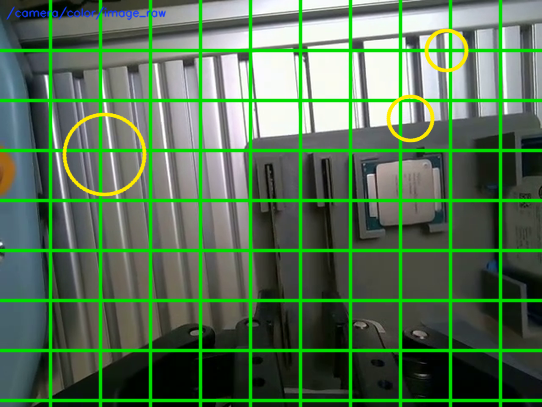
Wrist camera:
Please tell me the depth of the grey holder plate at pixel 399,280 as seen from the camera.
Seen from the camera, the grey holder plate at pixel 399,280 lies at a depth of 0.239 metres.
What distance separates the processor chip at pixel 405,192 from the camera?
The camera is separated from the processor chip at pixel 405,192 by 0.220 metres.
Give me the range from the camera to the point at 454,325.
In camera coordinates, the point at 454,325 has a depth of 0.233 metres.
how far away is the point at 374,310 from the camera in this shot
Judging by eye, the point at 374,310 is 0.240 metres from the camera.
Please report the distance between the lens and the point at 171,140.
Seen from the camera, the point at 171,140 lies at a depth of 0.247 metres.
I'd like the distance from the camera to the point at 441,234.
The distance between the camera and the point at 441,234 comes out to 0.236 metres.
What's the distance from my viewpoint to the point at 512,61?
In this image, the depth of the point at 512,61 is roughly 0.237 metres.
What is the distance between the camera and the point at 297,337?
The point at 297,337 lies at roughly 0.241 metres from the camera.
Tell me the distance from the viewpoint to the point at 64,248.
The scene depth at the point at 64,248 is 0.251 metres.
